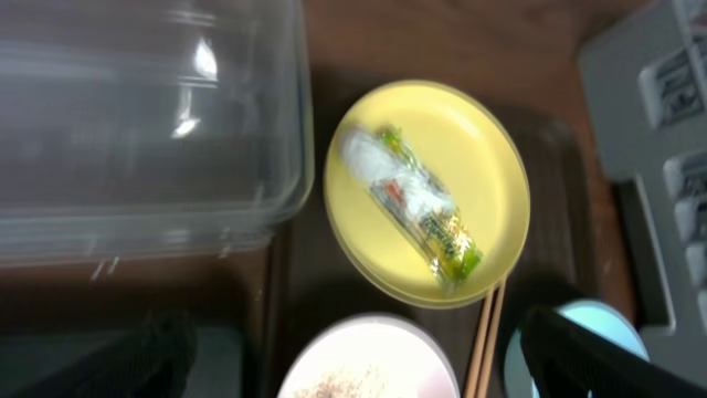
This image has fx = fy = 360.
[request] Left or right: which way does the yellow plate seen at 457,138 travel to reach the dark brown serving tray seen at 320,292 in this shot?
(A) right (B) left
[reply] B
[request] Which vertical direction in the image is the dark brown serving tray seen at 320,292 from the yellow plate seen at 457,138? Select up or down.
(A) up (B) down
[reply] B
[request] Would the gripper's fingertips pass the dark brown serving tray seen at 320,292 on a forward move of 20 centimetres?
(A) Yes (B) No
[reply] A
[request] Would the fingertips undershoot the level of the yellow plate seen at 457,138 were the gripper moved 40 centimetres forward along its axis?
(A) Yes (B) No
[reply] B
